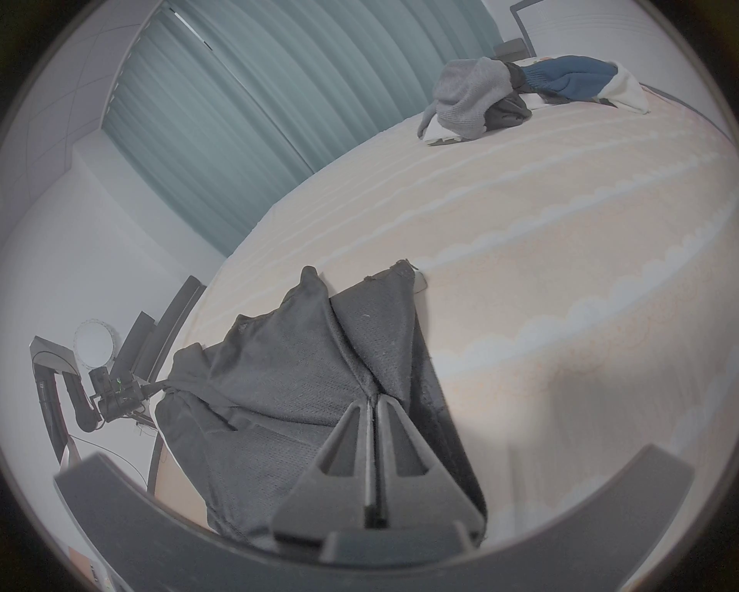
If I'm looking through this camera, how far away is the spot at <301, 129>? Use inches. 45.4 inches
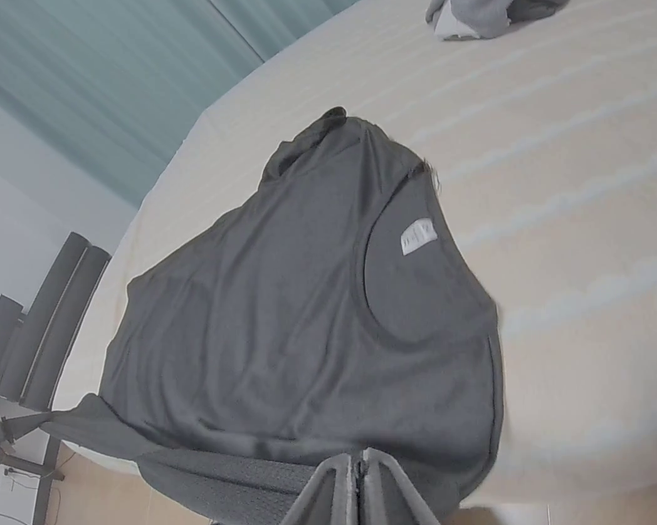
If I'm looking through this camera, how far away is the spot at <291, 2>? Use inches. 51.1 inches
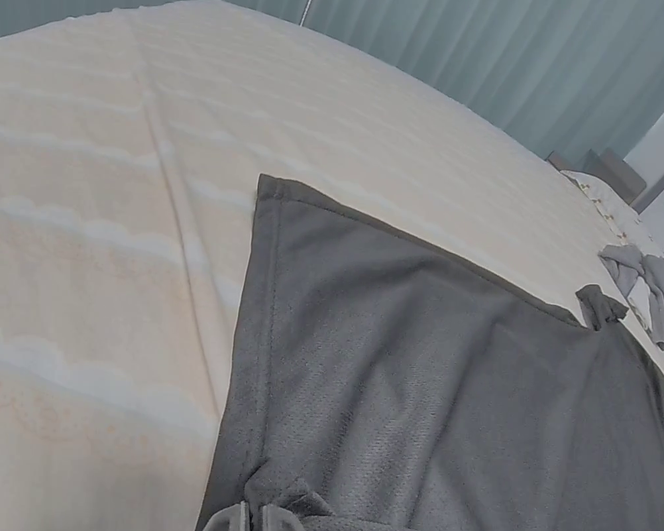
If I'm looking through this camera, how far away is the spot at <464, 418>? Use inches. 6.5 inches
